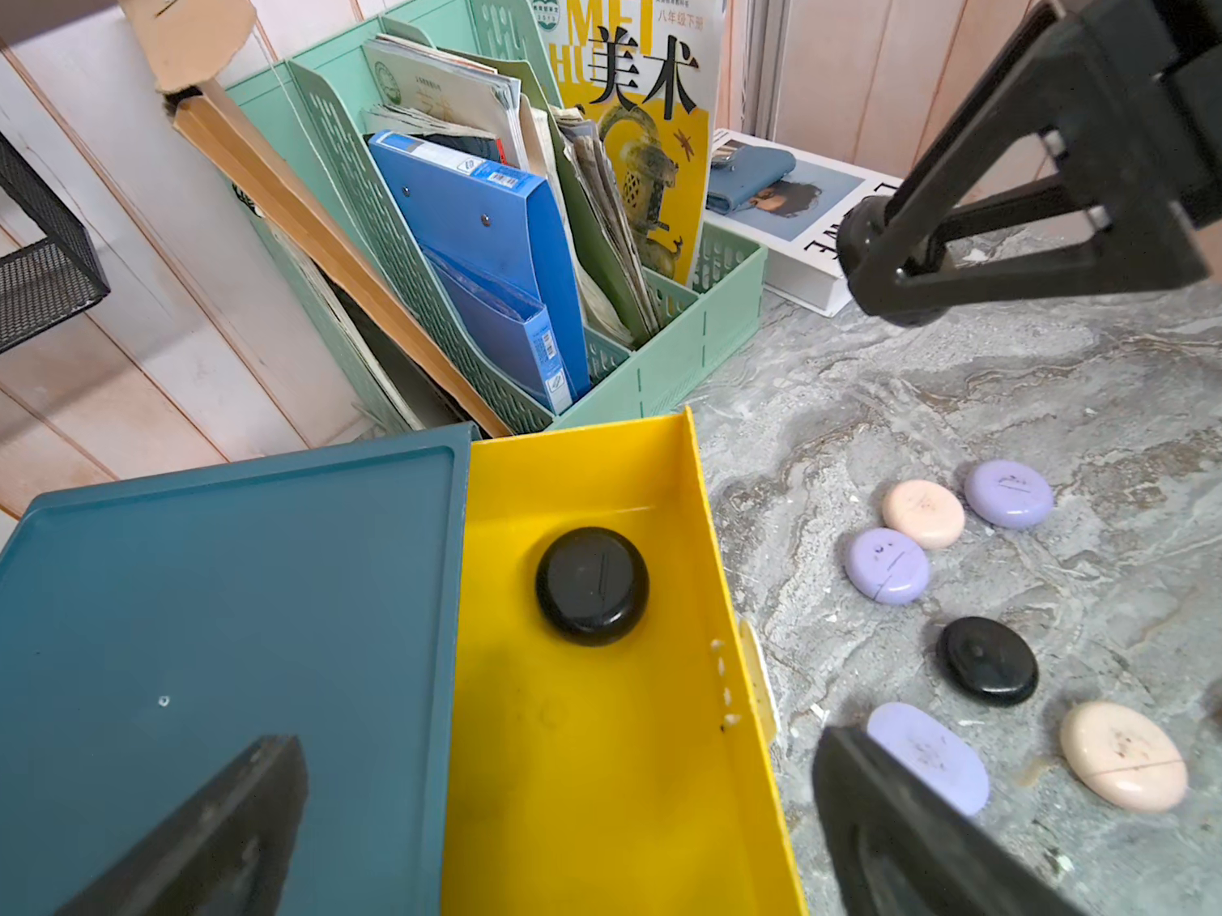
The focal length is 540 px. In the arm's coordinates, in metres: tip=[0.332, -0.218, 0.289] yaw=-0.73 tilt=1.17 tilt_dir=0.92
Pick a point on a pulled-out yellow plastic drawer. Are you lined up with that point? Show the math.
Pulled-out yellow plastic drawer: at (611, 789)
Spot straight below the gripper: (625, 833)
Error right in the image: about -0.004 m
Error up in the image: about 0.012 m
Image right, in the arm's axes = (cos(yaw), sin(yaw)) = (cos(-0.73), sin(-0.73)) = (0.745, -0.667)
Image up, in the arm's axes = (-sin(yaw), cos(yaw)) = (0.667, 0.745)
Move = error right * image right + error up * image up = -0.004 * (0.745, -0.667) + 0.012 * (0.667, 0.745) = (0.005, 0.012) m
New position = tip + move = (0.332, -0.218) + (0.005, 0.012) = (0.337, -0.206) m
Distance to move = sqrt(0.005^2 + 0.012^2) = 0.013 m
Lined up (within 0.02 m)? 0.013 < 0.02, so yes
